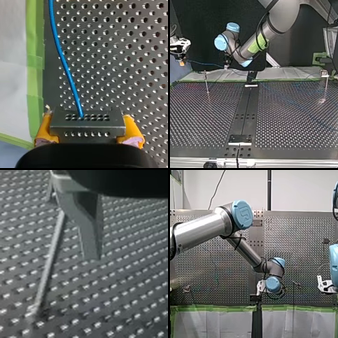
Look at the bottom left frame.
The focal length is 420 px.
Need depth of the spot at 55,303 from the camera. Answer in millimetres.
394
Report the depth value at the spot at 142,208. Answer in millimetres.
611
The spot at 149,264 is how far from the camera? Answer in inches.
19.3
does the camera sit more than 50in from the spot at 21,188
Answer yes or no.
no
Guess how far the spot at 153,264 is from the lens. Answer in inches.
19.3
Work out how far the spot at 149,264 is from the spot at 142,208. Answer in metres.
0.145
